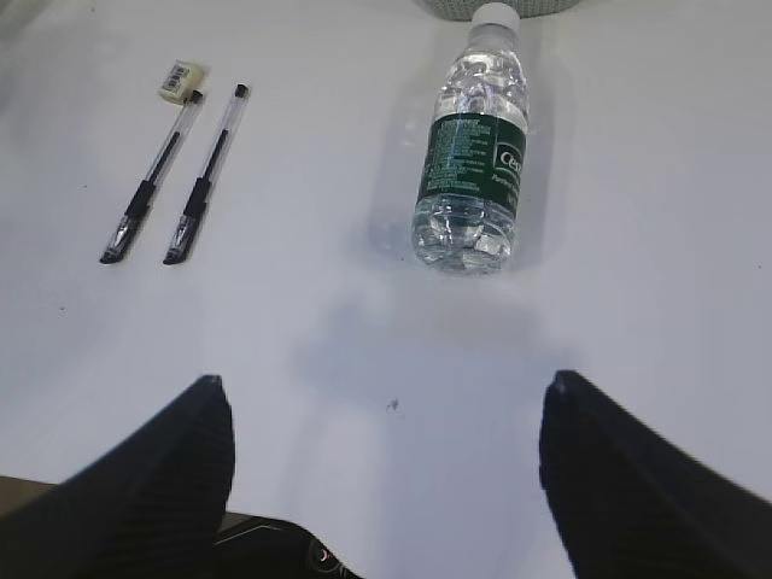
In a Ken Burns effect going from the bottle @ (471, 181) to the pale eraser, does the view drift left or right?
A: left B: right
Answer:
A: left
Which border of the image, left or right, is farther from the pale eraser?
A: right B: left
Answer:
A: right
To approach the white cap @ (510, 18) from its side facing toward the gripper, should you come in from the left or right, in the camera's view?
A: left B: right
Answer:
A: left
